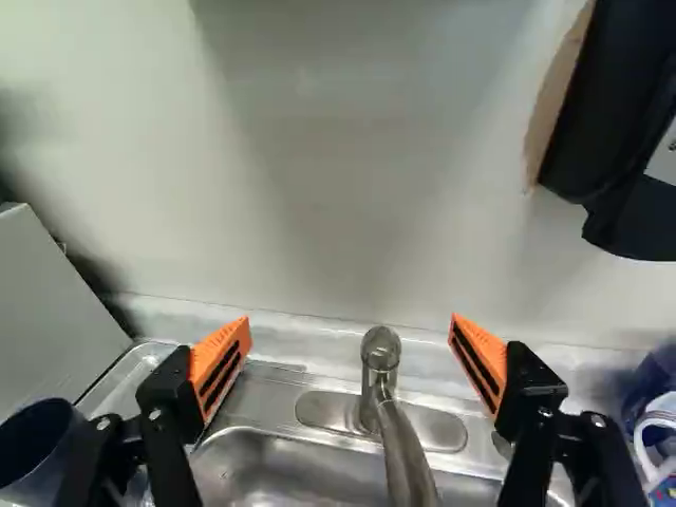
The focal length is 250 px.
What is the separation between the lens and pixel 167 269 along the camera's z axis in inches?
17.74

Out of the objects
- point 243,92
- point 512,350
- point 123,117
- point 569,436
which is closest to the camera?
point 569,436

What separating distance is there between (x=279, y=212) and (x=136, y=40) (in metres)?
0.225

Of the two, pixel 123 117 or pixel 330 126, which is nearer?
pixel 330 126

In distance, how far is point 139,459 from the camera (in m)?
0.106

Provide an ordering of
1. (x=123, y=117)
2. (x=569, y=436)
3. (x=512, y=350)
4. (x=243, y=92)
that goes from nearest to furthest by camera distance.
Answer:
1. (x=569, y=436)
2. (x=512, y=350)
3. (x=243, y=92)
4. (x=123, y=117)

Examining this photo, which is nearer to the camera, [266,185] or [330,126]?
[330,126]

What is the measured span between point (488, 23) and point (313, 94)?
0.528 feet

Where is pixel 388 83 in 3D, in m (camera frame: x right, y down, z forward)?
(0.039, -0.170, 0.237)

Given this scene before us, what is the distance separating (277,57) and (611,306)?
1.650ft

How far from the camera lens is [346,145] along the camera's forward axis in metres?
0.276

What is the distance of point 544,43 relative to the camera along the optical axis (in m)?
0.200

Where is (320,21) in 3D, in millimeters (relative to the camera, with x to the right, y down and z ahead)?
(-23, -214, 219)

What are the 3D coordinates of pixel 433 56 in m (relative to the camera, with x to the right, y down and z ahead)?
(0.076, -0.183, 0.219)

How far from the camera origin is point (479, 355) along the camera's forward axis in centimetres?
13.7

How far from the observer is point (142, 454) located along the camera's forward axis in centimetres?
10.6

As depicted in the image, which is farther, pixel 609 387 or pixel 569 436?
pixel 609 387

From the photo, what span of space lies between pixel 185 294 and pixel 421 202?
1.497ft

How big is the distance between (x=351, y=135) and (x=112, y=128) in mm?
307

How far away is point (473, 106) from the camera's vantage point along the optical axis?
235 mm

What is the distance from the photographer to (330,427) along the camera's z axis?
1.254ft

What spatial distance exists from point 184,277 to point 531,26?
0.555 meters

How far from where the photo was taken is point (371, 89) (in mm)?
242
